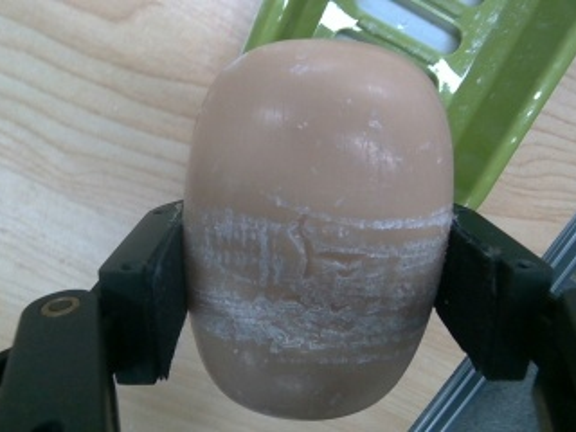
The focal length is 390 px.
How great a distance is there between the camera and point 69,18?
0.14 metres

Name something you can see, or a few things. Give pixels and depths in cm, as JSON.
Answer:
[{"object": "dish", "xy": [481, 62], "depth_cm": 14.2}]

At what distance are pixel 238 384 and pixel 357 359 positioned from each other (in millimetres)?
23

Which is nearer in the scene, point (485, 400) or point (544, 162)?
point (544, 162)

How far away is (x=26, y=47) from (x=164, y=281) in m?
0.12

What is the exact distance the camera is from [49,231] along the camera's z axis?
0.554 ft

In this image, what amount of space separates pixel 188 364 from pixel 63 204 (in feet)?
0.32

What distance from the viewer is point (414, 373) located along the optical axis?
20.4 centimetres

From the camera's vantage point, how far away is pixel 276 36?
0.13 meters

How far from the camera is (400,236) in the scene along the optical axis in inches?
2.47

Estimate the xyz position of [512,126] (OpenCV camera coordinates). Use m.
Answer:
(0.074, -0.030, 0.130)

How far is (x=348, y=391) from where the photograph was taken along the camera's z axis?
0.07m

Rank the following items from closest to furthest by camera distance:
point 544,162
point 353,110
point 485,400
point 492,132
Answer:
1. point 353,110
2. point 492,132
3. point 544,162
4. point 485,400

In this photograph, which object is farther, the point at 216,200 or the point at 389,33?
the point at 389,33

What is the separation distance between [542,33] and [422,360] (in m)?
0.15

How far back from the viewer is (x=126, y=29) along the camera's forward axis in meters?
0.14

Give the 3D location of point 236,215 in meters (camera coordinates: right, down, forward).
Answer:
(-0.008, 0.000, 0.061)

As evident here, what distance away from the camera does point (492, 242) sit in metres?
0.07
